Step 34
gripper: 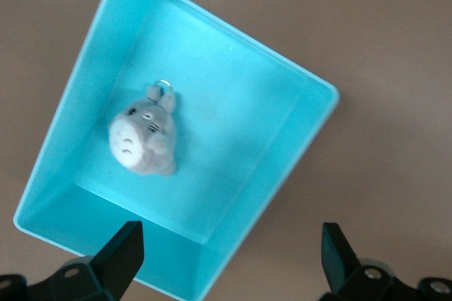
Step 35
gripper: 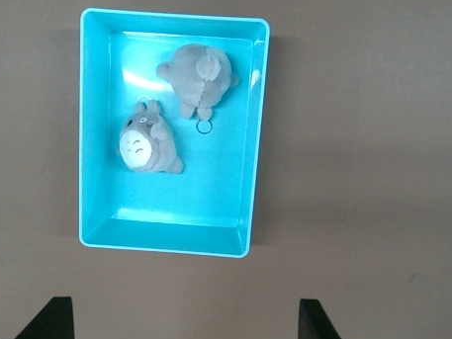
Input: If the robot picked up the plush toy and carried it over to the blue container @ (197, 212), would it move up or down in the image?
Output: down
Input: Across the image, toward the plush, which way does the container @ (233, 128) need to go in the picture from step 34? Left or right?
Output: left
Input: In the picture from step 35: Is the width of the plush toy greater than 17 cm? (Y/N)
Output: N
